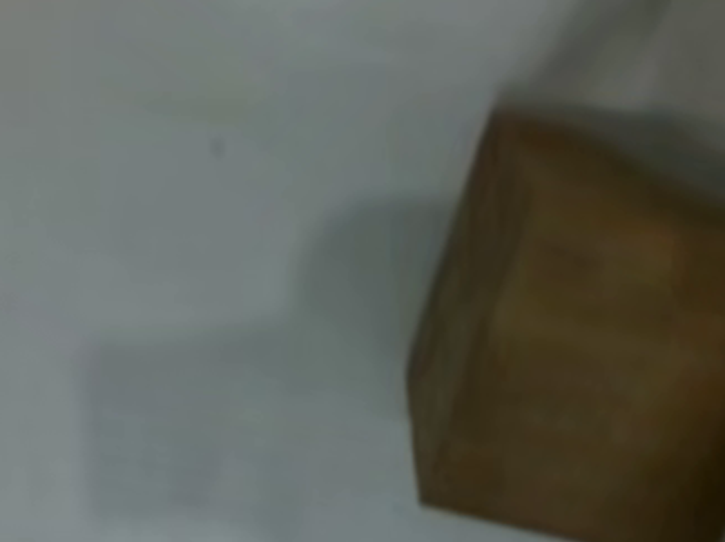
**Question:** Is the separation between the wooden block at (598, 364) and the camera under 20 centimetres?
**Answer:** Yes.

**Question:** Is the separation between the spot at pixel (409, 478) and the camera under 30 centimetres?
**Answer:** Yes.

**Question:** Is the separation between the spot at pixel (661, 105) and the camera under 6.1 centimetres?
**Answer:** No.

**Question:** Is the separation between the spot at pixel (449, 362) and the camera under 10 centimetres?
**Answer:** No.

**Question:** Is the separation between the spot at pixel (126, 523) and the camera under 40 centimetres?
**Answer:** Yes.

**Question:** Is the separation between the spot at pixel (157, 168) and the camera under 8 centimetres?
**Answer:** No.

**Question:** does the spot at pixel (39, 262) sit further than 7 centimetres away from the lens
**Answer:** Yes.

